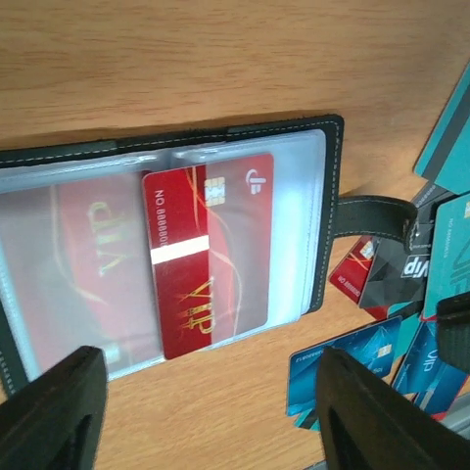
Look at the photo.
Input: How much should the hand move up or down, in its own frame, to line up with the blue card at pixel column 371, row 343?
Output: 10.0 centimeters down
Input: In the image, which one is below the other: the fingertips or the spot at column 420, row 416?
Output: The spot at column 420, row 416
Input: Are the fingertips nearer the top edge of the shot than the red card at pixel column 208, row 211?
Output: No
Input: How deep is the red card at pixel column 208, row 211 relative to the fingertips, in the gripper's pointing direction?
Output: 6.6 centimeters
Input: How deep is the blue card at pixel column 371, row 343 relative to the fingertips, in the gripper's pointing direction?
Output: 12.1 centimeters
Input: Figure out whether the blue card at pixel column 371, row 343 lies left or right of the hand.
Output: Right
